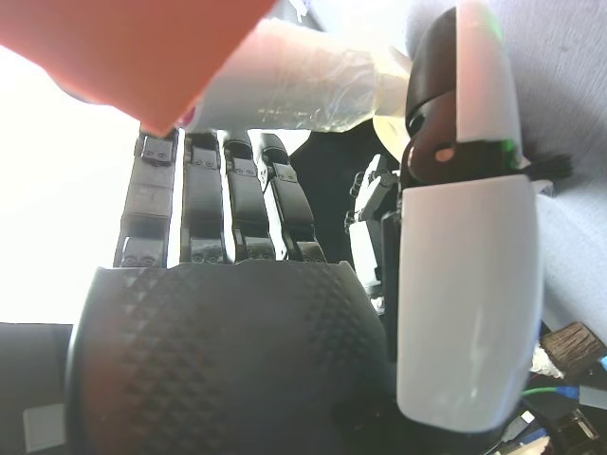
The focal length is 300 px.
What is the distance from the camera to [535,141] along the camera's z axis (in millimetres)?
155

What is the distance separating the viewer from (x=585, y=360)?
1.059 ft

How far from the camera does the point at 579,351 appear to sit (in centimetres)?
32.4

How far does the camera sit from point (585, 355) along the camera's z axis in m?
0.322

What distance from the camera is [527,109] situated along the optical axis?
0.141m

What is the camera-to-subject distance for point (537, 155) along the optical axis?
163 millimetres
